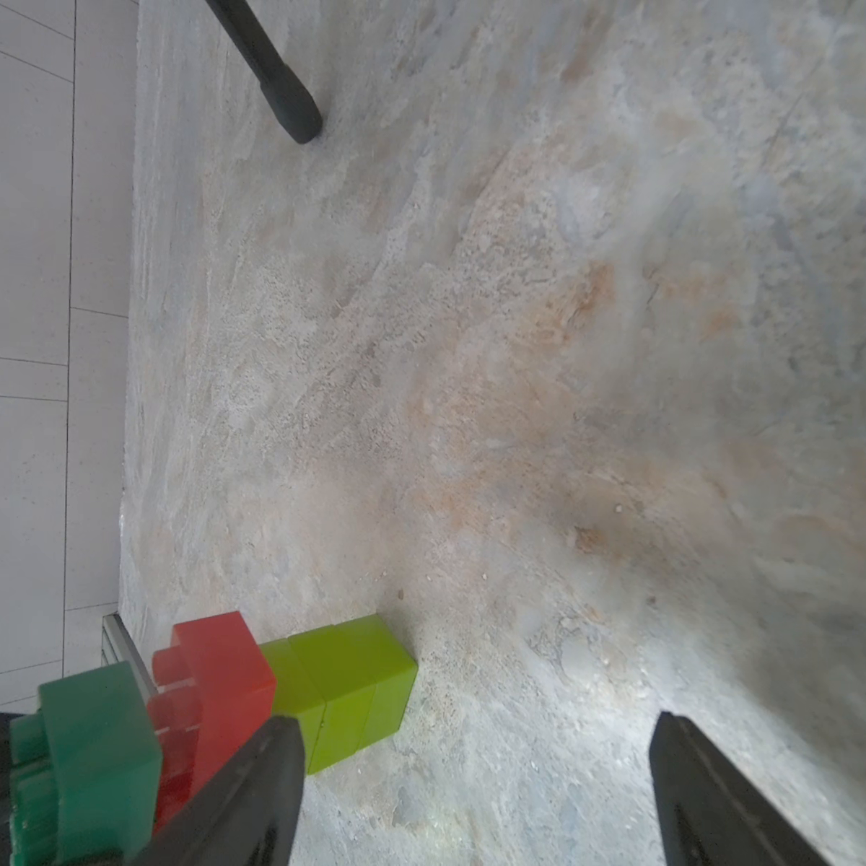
How far is the fingertip position from the lime-green block at (299,701) (inches)? Digits only. 3.5
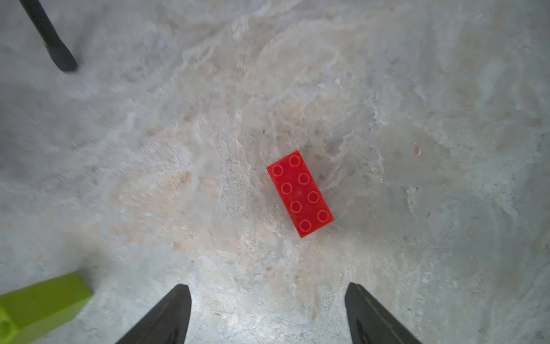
How far is the fingertip position from the lime-green brick at (39,307) (inches)? Digits only. 8.5
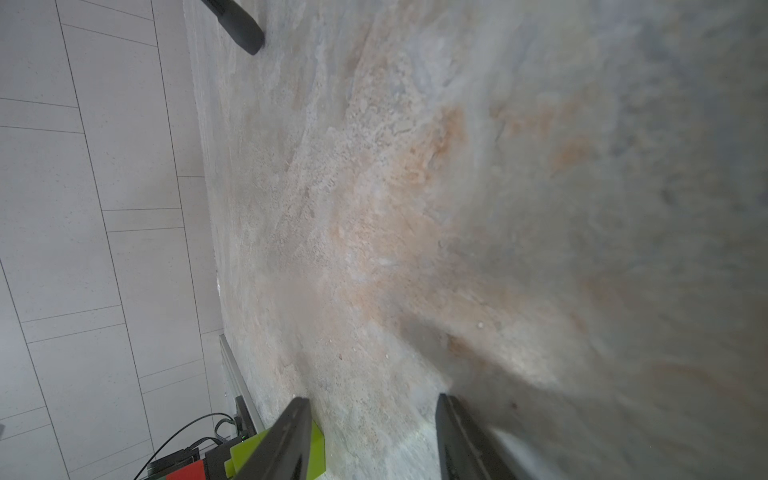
How far is the fingertip position from the lime-green block at (318,452) (inches)? Digits only. 5.5
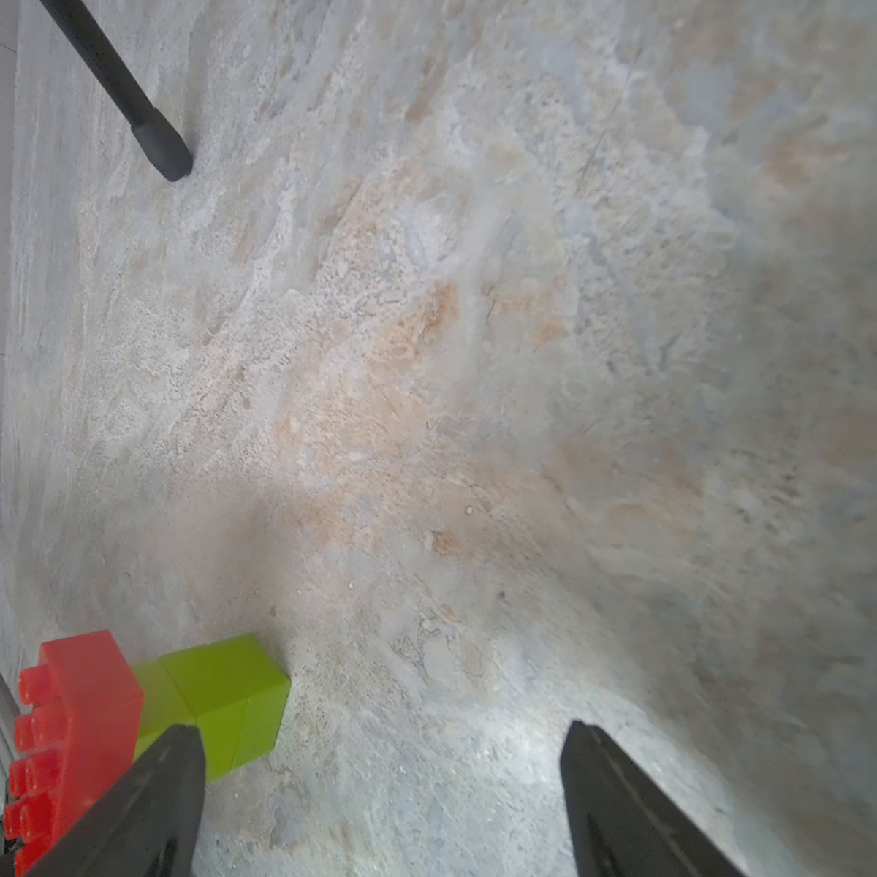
How far is the fingertip position from the lime-green block at (207,689) (inches)? Digits only. 4.1
